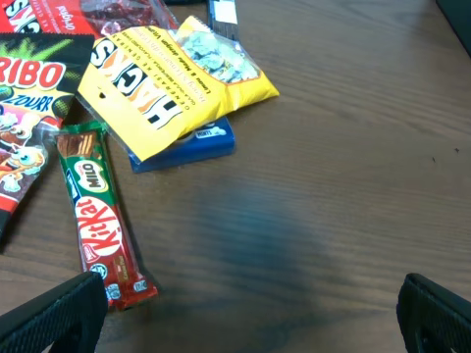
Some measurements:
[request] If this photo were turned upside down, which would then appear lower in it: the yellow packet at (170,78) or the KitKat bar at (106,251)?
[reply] The yellow packet.
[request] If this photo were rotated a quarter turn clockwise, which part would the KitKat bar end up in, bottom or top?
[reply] Top.
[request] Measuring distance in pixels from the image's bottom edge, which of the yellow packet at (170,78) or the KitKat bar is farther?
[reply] The yellow packet.
